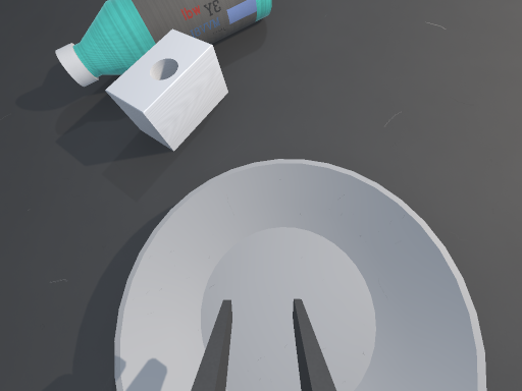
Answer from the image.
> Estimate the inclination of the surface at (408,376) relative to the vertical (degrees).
about 55 deg
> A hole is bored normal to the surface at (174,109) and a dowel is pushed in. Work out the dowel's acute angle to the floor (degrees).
about 0 deg
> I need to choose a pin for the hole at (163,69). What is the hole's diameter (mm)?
about 20 millimetres
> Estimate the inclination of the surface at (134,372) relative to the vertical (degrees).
about 55 deg
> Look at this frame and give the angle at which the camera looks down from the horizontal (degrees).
about 65 deg
